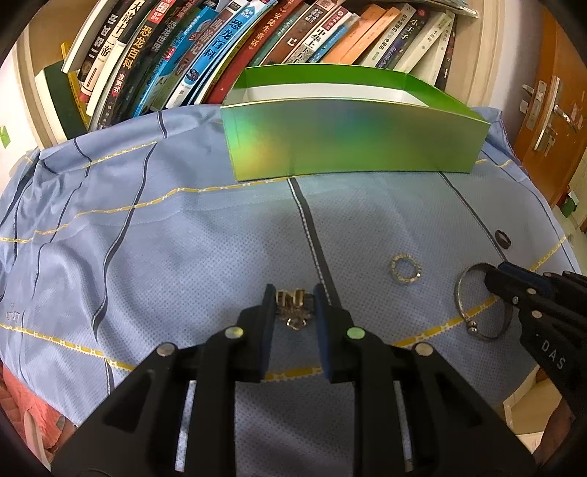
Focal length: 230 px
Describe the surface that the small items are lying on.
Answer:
Blue-grey cloth with stripes
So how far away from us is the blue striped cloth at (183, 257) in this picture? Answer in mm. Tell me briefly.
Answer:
The distance between the lens and the blue striped cloth at (183, 257) is 147 mm.
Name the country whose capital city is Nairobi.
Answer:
Nairobi is the capital of Kenya.
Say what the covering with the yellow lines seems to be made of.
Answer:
It seems to be made of woven fabric.
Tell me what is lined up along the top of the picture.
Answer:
It is a row of books.
